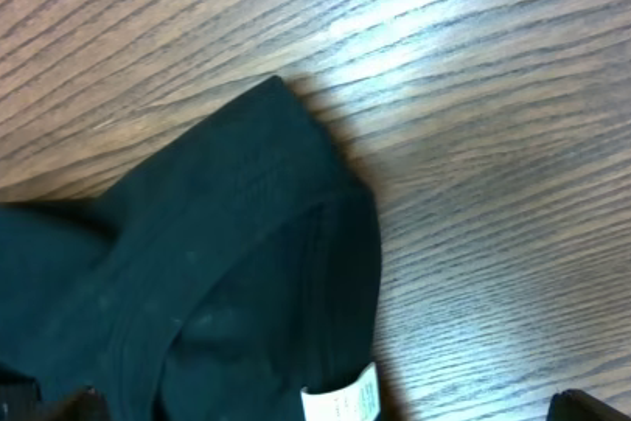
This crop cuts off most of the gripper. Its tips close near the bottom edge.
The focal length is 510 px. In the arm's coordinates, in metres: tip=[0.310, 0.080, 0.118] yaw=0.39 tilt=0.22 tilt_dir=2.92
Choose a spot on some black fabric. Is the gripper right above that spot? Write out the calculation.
Black fabric: at (177, 292)
Going straight down, the gripper lands at: (381, 226)
Gap right in the image ≈ -0.094 m
Gap up in the image ≈ -0.037 m
Image right, in the arm's axes = (cos(yaw), sin(yaw)) = (cos(0.39), sin(0.39)) = (0.925, 0.380)
Image up, in the arm's axes = (-sin(yaw), cos(yaw)) = (-0.380, 0.925)
Move = gap right × image right + gap up × image up = -0.094 × (0.925, 0.380) + (-0.037) × (-0.380, 0.925) = (-0.073, -0.070) m
New position = tip + move = (0.310, 0.080) + (-0.073, -0.070) = (0.237, 0.010) m
Length of the move = √((-0.073)² + (-0.070)²) = 0.101 m
Lined up (within 0.02 m)? 0.101 ≥ 0.02, so no
